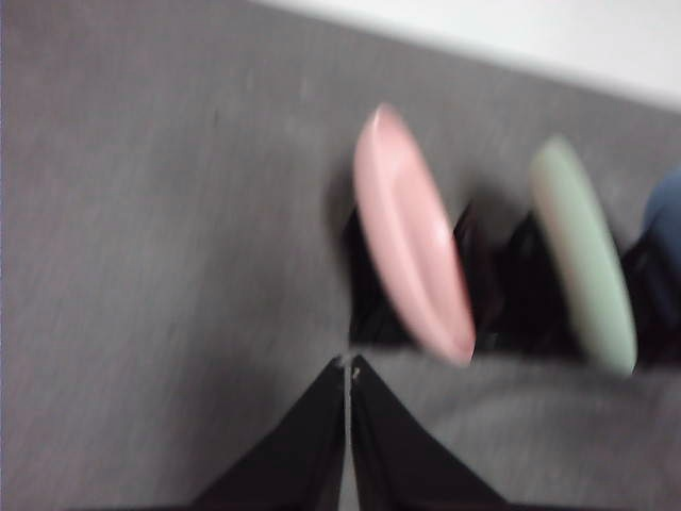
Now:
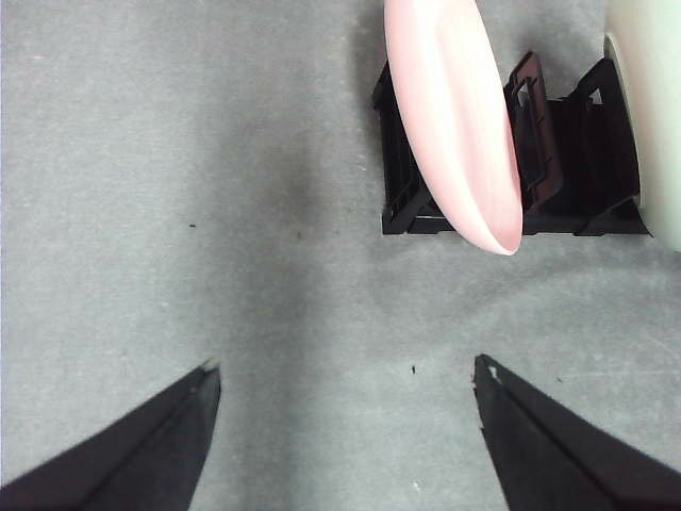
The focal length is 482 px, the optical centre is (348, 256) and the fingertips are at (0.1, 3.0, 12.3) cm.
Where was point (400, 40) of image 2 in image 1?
[366, 193]
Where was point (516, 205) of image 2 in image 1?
[468, 322]
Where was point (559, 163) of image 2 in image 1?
[500, 288]
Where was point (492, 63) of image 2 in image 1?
[442, 213]
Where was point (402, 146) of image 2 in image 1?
[367, 272]
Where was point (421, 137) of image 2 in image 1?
[385, 265]
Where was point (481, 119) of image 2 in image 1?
[435, 255]
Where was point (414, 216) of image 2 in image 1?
[377, 329]
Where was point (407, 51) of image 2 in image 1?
[372, 201]
